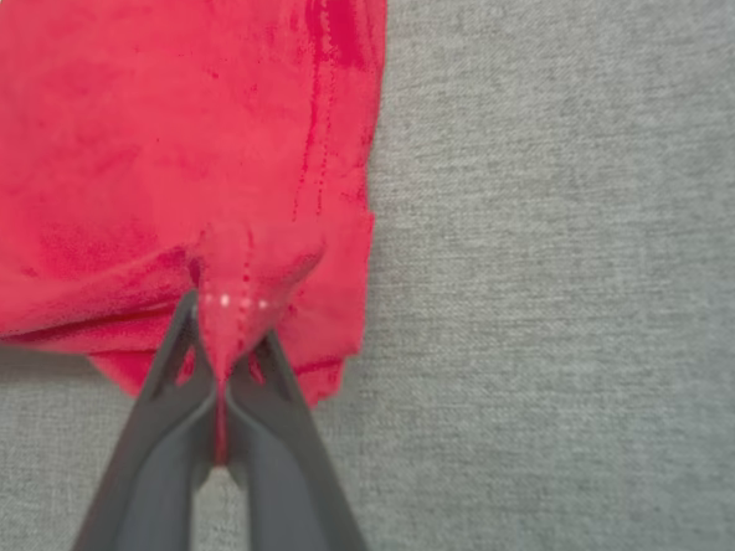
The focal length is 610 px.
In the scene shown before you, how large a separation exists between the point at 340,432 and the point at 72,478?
7.3 cm

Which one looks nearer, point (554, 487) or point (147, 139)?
point (554, 487)

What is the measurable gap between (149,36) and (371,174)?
0.276 ft

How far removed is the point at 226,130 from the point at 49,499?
11.2cm

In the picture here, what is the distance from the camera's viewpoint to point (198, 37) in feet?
0.582

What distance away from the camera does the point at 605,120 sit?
15.6 cm

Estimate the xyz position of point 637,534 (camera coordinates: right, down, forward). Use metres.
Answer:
(0.050, 0.049, 0.135)

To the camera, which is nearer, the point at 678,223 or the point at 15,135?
the point at 678,223

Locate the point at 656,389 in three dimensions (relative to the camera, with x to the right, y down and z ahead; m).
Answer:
(0.055, 0.022, 0.141)

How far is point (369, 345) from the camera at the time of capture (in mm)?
150

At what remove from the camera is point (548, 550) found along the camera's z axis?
0.445ft

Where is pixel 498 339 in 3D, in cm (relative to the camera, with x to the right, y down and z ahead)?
(2.7, 1.4, 14.7)

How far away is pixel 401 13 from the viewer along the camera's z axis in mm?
173

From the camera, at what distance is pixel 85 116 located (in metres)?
0.167

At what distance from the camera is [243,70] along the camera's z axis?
0.172 meters

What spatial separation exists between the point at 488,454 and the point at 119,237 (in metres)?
0.103

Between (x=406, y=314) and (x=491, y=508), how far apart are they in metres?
0.044

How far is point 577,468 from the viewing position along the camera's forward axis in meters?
0.139

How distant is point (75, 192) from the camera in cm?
16.2

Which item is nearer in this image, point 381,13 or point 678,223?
point 678,223
